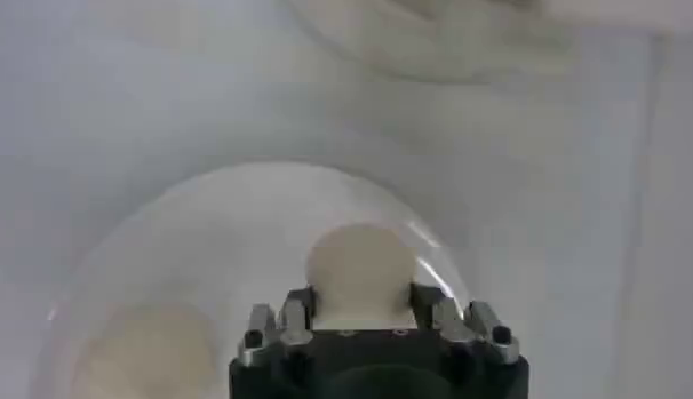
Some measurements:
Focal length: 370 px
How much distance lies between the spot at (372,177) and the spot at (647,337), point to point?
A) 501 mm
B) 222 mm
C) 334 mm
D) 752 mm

C

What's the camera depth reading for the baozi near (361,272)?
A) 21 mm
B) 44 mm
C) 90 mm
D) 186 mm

D

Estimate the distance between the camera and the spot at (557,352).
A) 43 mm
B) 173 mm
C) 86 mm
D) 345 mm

D

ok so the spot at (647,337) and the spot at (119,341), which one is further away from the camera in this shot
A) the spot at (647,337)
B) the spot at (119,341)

A

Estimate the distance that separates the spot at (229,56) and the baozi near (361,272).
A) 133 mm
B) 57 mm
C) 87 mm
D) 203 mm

D

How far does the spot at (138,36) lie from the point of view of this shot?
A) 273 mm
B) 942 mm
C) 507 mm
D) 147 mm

A

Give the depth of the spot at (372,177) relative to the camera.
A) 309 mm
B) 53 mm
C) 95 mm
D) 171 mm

A

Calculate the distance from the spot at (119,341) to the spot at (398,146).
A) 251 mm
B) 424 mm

A

